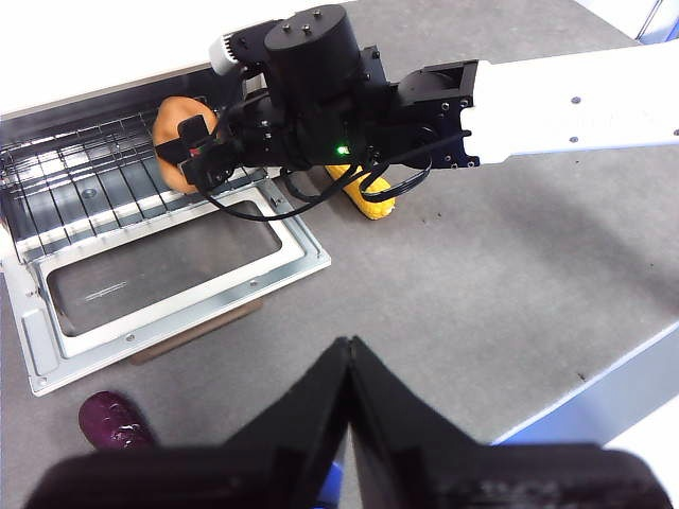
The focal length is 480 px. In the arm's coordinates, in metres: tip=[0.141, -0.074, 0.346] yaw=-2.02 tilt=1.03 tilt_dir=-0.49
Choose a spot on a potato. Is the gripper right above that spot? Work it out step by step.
Potato: at (175, 127)
Going straight down, the gripper lands: below the image
Error right in the image ≈ -0.154 m
Error up in the image ≈ 0.335 m
Image right, in the arm's axes = (cos(yaw), sin(yaw)) = (cos(-2.02), sin(-2.02)) = (-0.434, -0.901)
Image up, in the arm's axes = (-sin(yaw), cos(yaw)) = (0.901, -0.434)
Move = error right × image right + error up × image up = -0.154 × (-0.434, -0.901) + 0.335 × (0.901, -0.434) = (0.369, -0.007) m
Goal = tip + move = (0.141, -0.074) + (0.369, -0.007) = (0.510, -0.081) m
Distance to move = √(0.369² + (-0.007)²) = 0.369 m
Lined up (within 0.02 m)? 0.369 ≥ 0.02, so no
